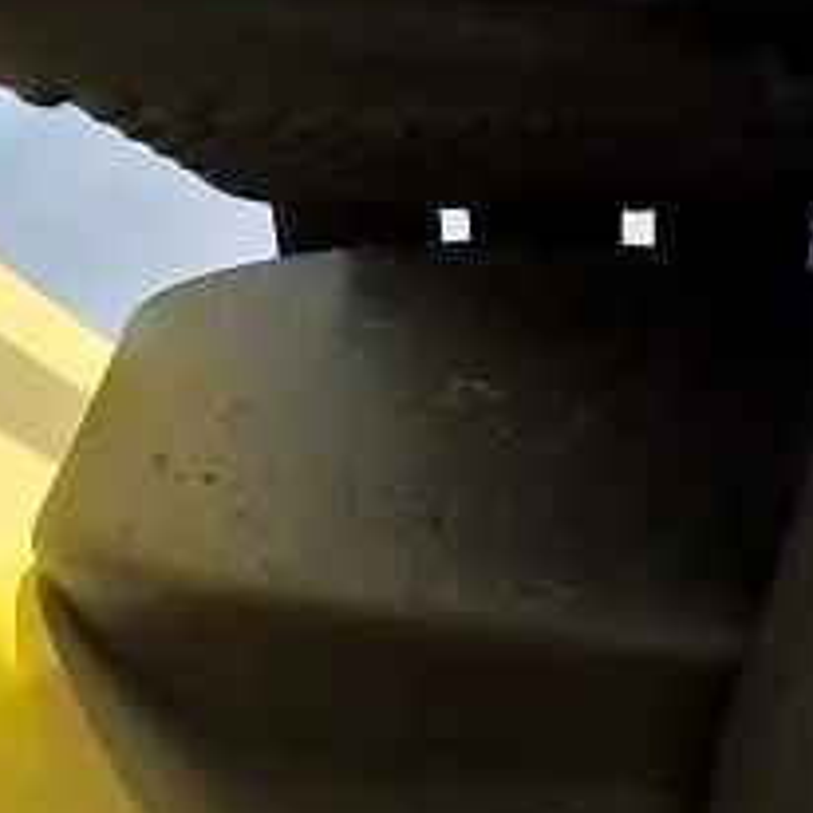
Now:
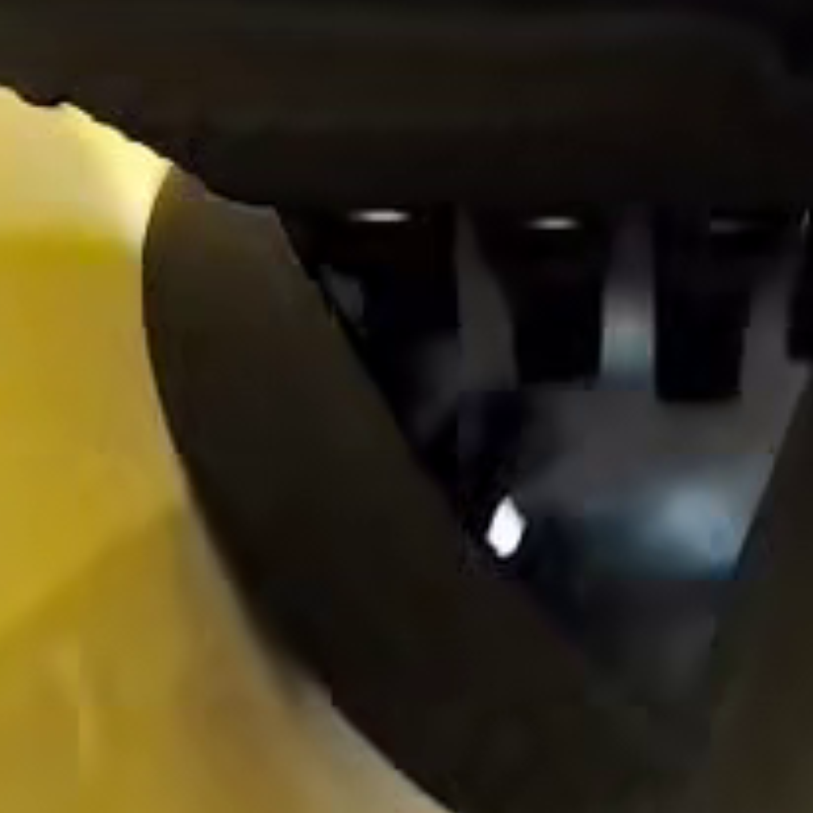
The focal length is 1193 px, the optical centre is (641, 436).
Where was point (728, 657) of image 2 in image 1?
on the gripper
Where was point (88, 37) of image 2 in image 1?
on the gripper
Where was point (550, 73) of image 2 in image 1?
on the gripper
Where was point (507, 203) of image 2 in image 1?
on the gripper
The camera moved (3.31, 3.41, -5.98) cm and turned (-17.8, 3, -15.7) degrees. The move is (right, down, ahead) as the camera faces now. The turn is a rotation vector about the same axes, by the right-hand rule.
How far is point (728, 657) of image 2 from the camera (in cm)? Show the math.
Same point in image 1: it moves with the camera, so can't triangulate
Depth ~ 7.3 cm
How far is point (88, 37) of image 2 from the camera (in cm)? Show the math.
Same point in image 1: it moves with the camera, so can't triangulate
Depth ~ 5.9 cm
